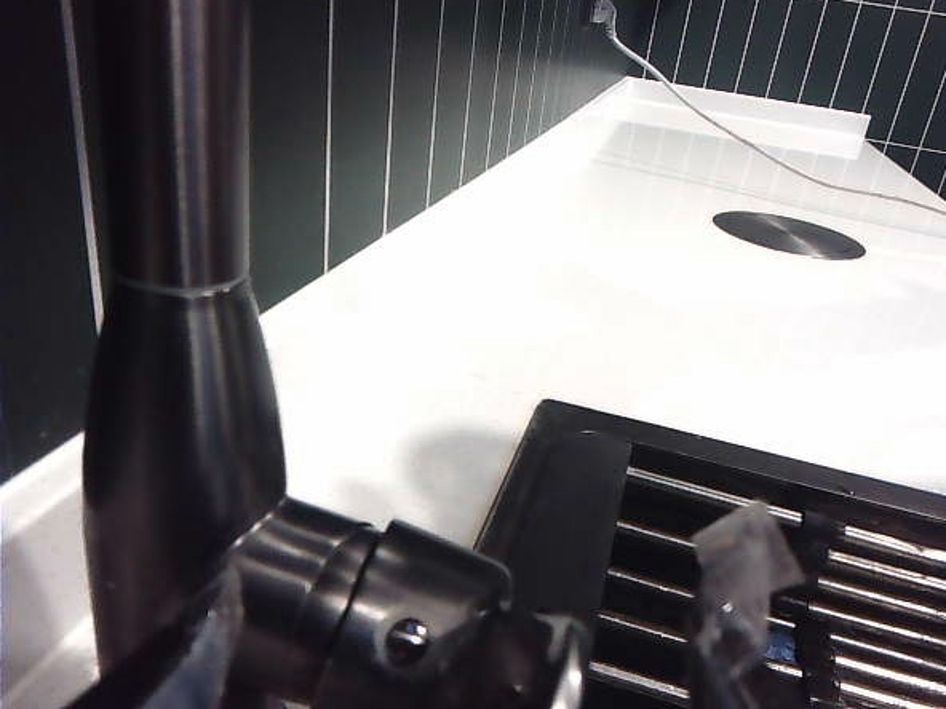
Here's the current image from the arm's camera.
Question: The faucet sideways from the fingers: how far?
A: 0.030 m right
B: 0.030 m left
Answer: B

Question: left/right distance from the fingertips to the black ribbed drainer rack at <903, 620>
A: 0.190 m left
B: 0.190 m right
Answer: B

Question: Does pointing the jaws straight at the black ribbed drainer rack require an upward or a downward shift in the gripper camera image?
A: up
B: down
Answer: B

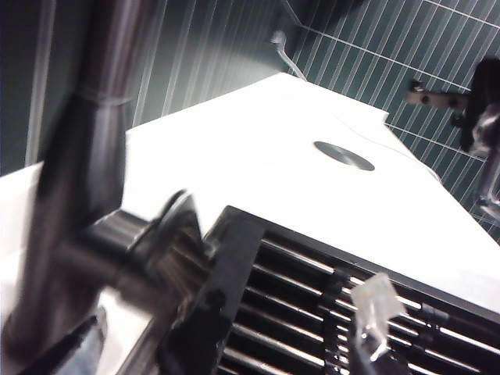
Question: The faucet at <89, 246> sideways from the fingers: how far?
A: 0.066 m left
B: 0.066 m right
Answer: A

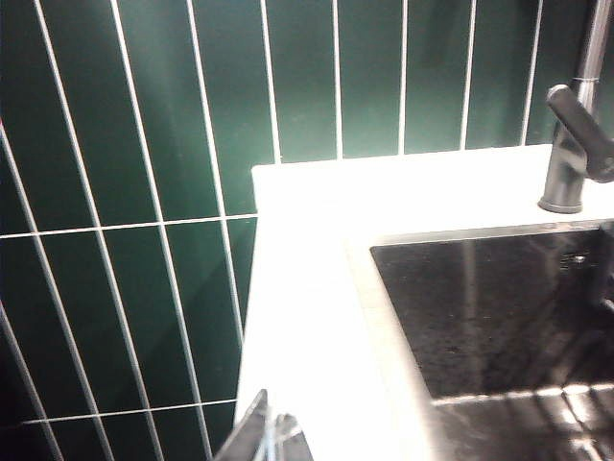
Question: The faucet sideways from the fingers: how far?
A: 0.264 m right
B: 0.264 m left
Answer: A

